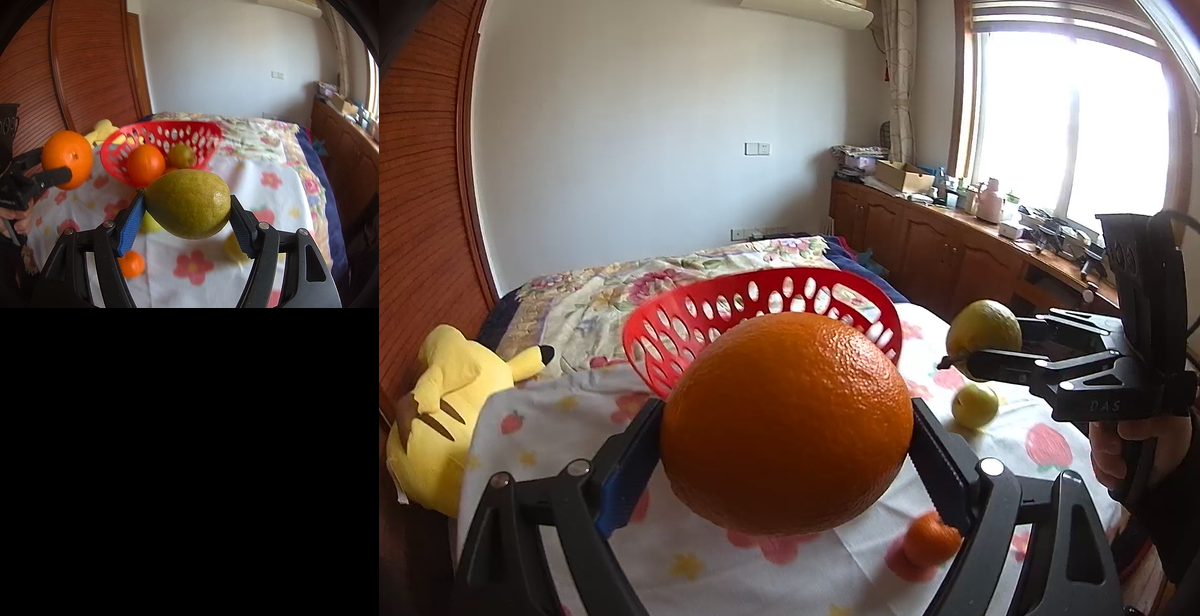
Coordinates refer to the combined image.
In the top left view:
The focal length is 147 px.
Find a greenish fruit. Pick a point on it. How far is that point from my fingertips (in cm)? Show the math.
Where the fingertips would meet: at (186, 197), depth ~ 12.9 cm
Greenish fruit: at (181, 155), depth ~ 30.3 cm
Forward = object depth - fingertip depth = 30.3 - 12.9 = 17.4 cm
Right of the fingertips ~ -0.9 cm
Down from the fingertips ~ -3.9 cm
Straight-line distance = sqrt(forward**2 + right**2 + down**2) = sqrt(17.4**2 + (-0.9)**2 + (-3.9)**2) = 17.9 cm
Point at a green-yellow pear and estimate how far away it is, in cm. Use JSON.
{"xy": [189, 204], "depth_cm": 9.1}
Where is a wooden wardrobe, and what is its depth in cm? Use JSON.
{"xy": [90, 71], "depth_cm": 71.5}
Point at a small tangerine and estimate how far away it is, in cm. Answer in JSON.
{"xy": [131, 264], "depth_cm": 13.9}
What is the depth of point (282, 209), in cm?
21.5
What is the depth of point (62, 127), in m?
0.656
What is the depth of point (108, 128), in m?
0.720
